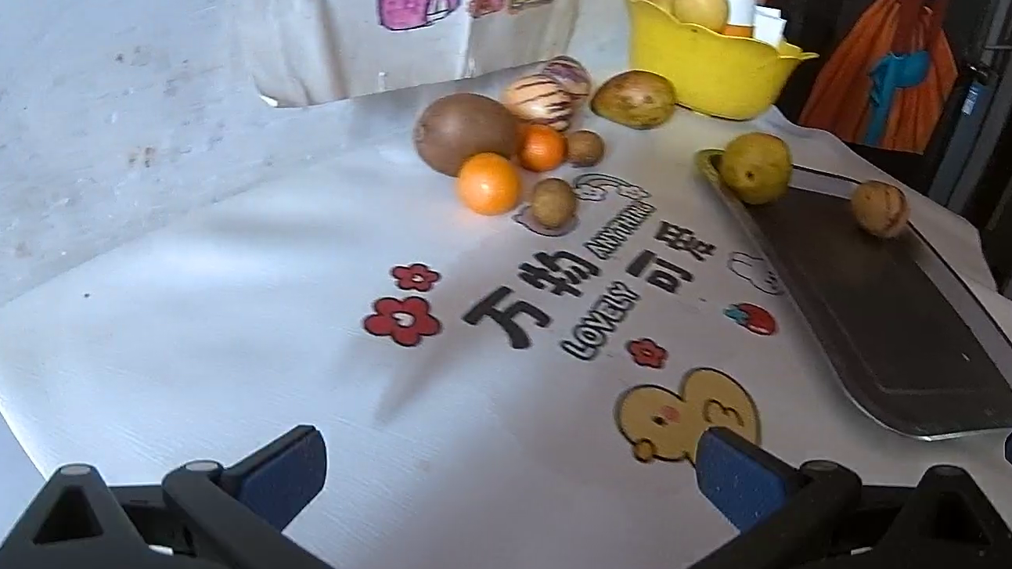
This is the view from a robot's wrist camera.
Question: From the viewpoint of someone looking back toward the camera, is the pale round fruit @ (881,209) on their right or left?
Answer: Left

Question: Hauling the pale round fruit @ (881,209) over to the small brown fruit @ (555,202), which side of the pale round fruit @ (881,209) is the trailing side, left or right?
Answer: Right

